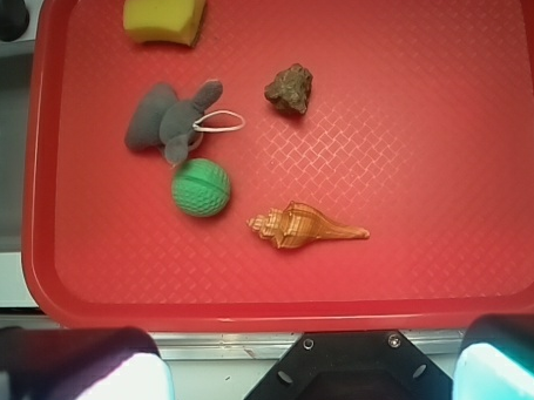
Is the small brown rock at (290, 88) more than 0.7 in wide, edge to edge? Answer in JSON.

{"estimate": true}

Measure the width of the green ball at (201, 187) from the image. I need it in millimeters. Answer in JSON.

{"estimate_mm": 39}

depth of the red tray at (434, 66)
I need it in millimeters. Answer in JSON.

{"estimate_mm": 296}

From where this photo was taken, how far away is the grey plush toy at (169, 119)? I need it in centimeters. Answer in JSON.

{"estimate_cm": 26}

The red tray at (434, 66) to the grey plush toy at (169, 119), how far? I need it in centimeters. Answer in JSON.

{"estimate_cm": 20}

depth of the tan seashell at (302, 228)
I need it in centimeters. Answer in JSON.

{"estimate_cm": 26}

